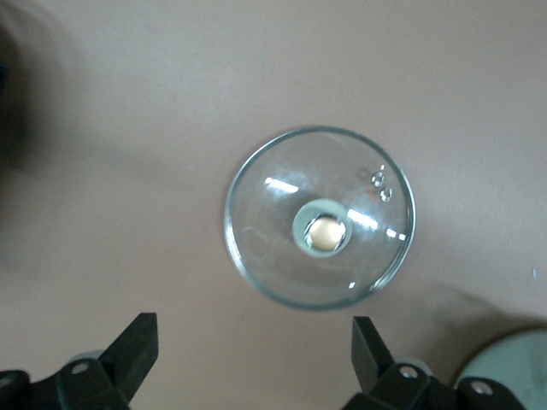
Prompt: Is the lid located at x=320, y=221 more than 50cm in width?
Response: No.

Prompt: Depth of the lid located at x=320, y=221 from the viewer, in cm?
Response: 37.0cm.

